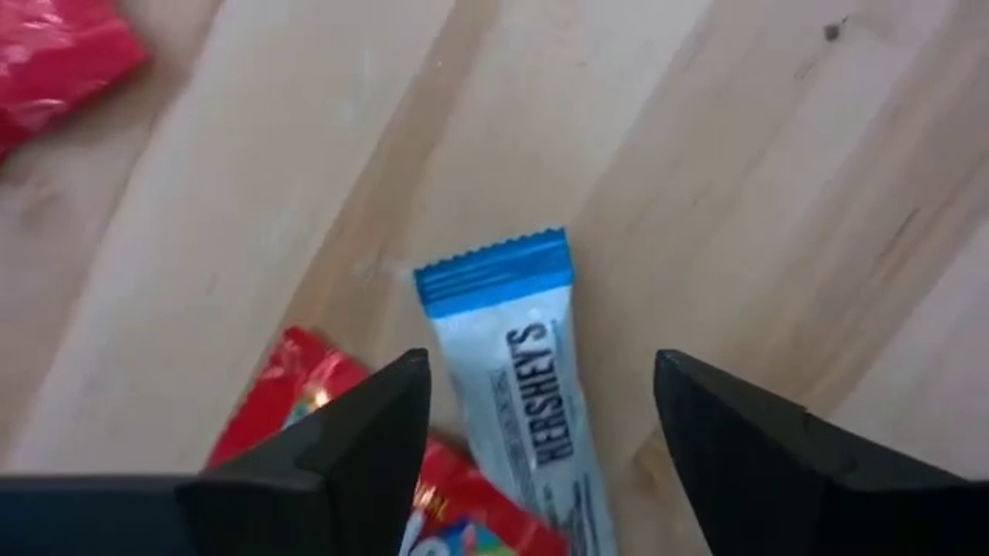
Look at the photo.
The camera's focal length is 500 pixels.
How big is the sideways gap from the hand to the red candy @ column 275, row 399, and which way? Close to 0.062 m left.
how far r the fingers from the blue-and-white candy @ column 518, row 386 It measures 0.007 m.
